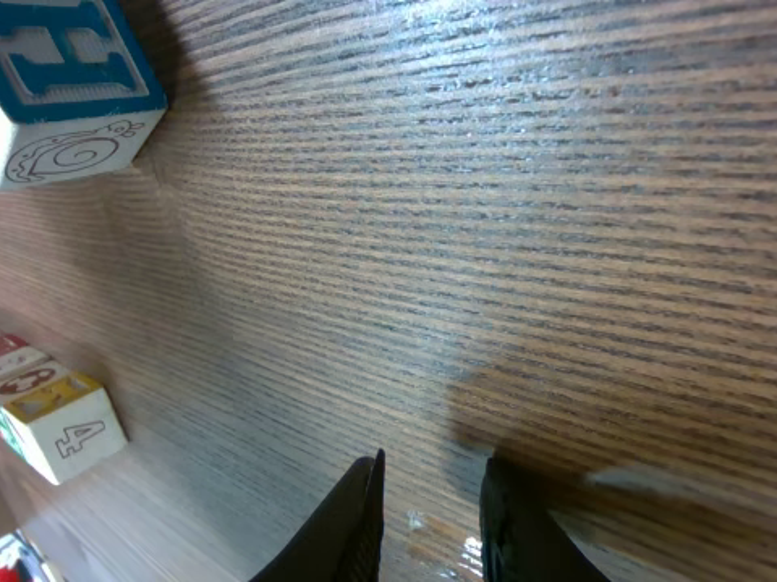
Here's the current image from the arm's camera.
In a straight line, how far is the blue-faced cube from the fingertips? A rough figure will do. Roughly 100 mm.
